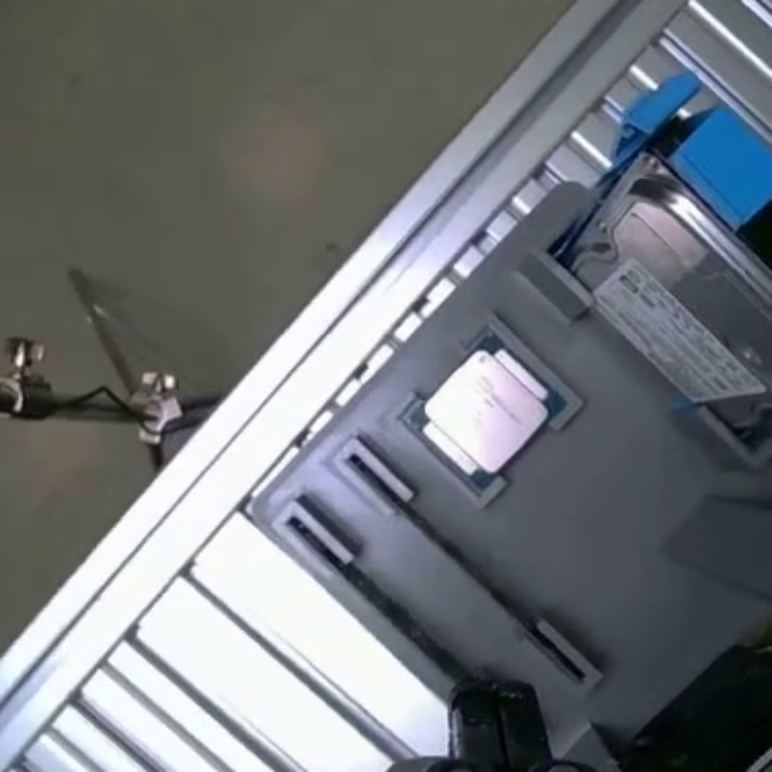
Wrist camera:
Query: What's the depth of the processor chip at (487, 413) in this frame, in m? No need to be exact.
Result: It's roughly 0.34 metres from the lens.
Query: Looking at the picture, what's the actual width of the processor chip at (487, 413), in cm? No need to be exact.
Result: Best guess: 5 centimetres.
